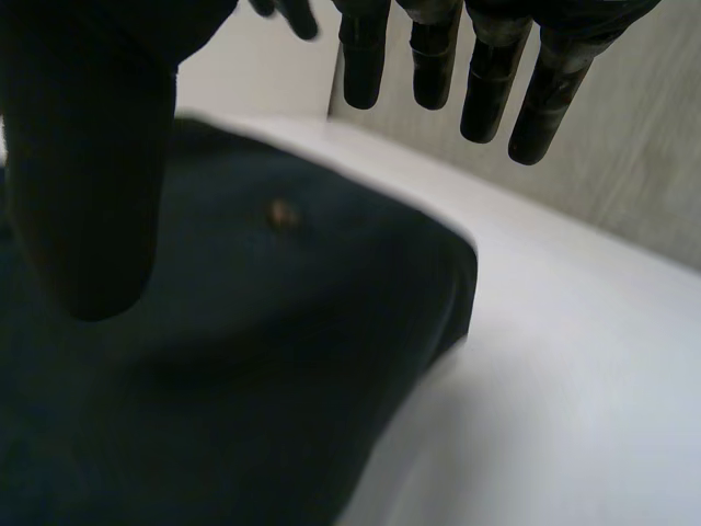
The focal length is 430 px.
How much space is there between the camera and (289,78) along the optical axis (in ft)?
2.686

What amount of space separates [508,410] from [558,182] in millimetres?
447

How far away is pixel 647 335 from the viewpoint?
1.243 ft

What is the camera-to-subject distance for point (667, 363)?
0.345 meters

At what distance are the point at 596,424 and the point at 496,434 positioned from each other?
0.073 metres

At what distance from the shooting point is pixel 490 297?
395 mm

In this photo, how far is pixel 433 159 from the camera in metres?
0.763

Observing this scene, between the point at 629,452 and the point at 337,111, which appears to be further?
the point at 337,111

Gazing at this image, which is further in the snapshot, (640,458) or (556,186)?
(556,186)

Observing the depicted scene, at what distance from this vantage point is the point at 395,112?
0.807 m

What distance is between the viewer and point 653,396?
30.7 centimetres

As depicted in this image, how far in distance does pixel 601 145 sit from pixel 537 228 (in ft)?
0.466

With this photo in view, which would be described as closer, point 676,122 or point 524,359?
point 524,359

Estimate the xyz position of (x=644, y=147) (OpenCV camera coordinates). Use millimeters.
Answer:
(373, -140, 535)

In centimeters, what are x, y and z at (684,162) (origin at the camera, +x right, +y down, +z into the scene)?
(40.2, -11.5, 50.9)

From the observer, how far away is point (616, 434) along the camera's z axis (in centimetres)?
27.2

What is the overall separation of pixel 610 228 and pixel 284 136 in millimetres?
510
